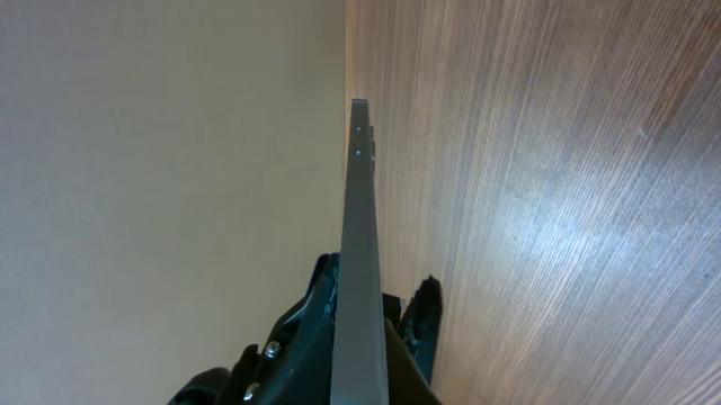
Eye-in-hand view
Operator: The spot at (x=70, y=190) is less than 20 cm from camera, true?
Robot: No
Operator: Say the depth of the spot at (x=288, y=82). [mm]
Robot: Approx. 493 mm
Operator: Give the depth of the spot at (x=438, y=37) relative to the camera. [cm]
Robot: Approx. 40.2 cm
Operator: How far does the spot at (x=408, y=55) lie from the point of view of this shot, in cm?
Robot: Approx. 44.4 cm
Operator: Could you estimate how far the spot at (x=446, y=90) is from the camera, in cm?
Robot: Approx. 42.1 cm
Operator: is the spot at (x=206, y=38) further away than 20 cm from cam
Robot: Yes
